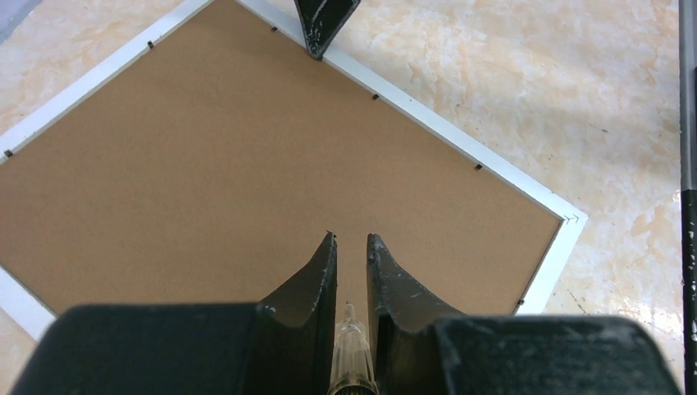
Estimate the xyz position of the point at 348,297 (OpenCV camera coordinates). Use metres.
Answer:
(-0.005, 0.081, 0.290)

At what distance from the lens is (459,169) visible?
1.150 ft

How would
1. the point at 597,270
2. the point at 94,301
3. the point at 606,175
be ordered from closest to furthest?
the point at 94,301 < the point at 597,270 < the point at 606,175

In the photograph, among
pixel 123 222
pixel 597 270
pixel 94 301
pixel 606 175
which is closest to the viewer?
pixel 94 301

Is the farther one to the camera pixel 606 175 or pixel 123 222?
pixel 606 175

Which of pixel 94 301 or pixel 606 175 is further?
pixel 606 175

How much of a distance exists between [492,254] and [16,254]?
40.1 cm

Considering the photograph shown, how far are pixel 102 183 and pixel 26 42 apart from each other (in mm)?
185

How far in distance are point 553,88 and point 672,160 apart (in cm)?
14.6

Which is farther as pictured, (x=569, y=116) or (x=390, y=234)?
(x=569, y=116)

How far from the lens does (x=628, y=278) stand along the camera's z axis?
1.078ft

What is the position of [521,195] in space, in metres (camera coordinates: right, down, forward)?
(0.164, -0.002, 0.348)

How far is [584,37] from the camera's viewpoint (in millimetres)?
431

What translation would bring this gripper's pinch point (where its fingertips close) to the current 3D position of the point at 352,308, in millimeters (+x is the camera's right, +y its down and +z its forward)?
(-2, 70, 138)

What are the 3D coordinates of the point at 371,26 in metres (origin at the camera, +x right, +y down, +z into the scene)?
(0.019, -0.196, 0.405)

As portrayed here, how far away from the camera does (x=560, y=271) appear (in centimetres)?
32.4

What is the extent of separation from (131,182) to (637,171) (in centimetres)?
50.1

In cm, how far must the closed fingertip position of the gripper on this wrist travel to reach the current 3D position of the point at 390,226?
17.1

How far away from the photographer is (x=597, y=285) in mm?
323

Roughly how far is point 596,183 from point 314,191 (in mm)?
287

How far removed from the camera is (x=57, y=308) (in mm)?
274

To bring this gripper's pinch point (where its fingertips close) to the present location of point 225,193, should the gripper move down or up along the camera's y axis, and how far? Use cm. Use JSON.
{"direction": "up", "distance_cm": 2.3}

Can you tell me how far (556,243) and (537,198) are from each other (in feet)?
0.153

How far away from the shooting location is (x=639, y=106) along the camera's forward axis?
402 millimetres

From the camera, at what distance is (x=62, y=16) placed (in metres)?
0.370

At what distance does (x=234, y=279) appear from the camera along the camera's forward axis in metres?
0.291

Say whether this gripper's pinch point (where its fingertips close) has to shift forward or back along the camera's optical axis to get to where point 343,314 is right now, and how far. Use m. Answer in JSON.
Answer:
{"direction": "forward", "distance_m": 0.141}
